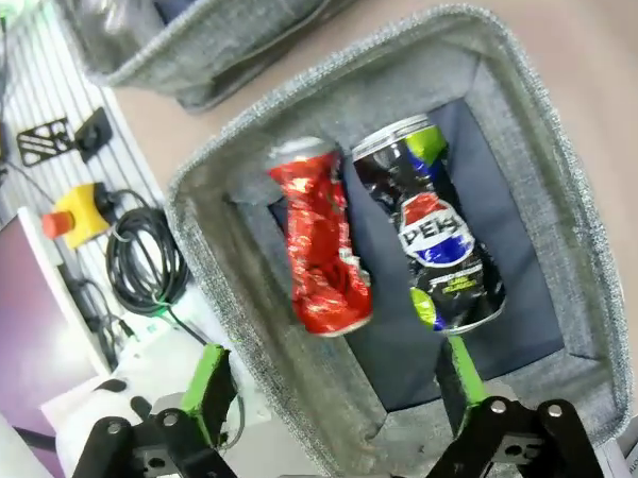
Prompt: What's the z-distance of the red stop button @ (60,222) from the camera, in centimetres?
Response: 45.6

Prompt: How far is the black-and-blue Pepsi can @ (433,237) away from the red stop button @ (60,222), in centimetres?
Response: 49.0

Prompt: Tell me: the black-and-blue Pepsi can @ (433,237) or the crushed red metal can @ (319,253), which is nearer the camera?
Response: black-and-blue Pepsi can

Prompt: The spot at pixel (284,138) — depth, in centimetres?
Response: 26.3

